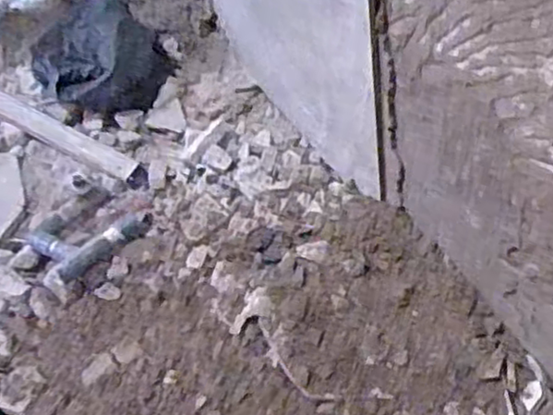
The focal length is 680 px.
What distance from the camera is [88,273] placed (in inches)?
41.22

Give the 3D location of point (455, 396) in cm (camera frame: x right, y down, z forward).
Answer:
(20.8, 21.9, 77.2)

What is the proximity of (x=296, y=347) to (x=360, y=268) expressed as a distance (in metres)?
0.126

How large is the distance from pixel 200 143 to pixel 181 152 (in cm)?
3.7

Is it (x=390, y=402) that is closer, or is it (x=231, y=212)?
(x=390, y=402)

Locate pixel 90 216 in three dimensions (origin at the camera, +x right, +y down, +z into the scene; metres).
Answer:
(-0.286, 0.014, 1.122)

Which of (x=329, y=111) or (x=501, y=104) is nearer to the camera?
(x=501, y=104)

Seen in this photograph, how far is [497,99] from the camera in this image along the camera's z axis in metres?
0.579

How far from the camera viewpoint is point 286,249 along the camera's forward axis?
926mm

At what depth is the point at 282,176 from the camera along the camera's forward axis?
3.570 feet

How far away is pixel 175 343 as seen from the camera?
0.940 m

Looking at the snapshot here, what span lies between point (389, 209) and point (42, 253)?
52.9 centimetres

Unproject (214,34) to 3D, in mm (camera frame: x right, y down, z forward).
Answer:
(-117, -341, 1367)

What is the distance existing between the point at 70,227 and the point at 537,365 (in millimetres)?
722

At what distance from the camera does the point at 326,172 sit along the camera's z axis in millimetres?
1082

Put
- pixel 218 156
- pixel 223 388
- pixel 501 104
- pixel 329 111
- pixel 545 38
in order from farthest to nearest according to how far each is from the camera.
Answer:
pixel 218 156 > pixel 329 111 > pixel 223 388 > pixel 501 104 > pixel 545 38

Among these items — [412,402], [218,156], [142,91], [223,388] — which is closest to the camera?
[412,402]

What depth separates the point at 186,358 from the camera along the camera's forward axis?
92.1cm

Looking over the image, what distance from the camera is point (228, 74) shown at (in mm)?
1266

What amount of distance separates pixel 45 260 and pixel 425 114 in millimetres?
638

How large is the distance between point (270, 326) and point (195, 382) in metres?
0.120

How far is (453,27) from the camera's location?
589 millimetres
